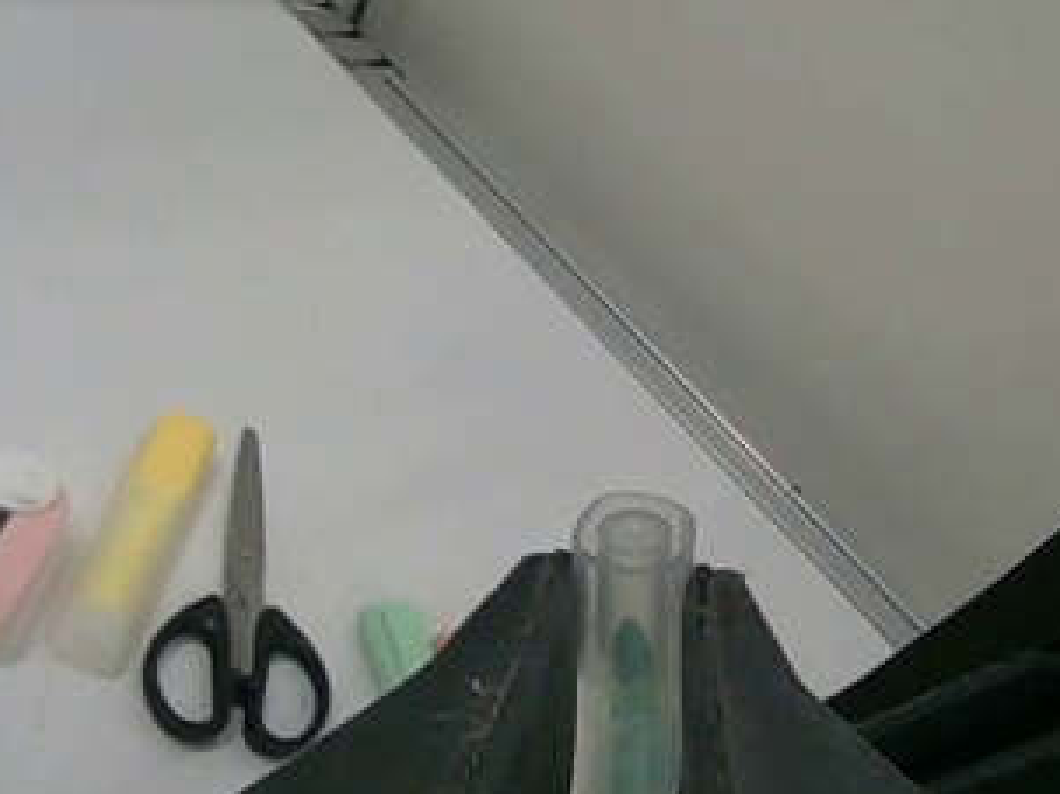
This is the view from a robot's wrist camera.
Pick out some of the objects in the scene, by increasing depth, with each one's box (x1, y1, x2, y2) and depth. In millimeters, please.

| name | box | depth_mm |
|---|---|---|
| black scissors | [143, 430, 332, 759] | 484 |
| yellow glue stick | [52, 413, 217, 675] | 484 |
| green highlighter | [357, 602, 437, 696] | 508 |

